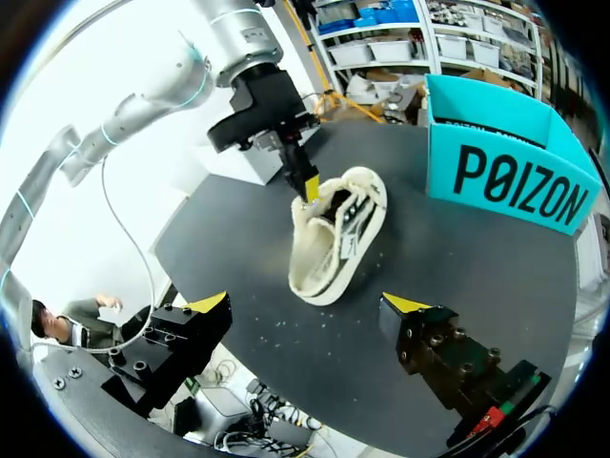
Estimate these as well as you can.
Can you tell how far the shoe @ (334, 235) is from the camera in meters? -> That's 0.28 metres.
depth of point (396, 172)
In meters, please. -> Maybe 0.39 metres.
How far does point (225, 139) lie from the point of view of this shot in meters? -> Depth: 0.18 metres.
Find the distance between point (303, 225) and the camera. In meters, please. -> 0.30 metres from the camera.
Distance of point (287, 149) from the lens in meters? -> About 0.23 metres.
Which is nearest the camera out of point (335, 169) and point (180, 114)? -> Pretty sure it's point (335, 169).
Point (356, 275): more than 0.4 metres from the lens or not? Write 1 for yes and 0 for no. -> 0
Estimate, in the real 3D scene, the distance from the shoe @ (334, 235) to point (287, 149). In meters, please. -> They're about 0.13 metres apart.
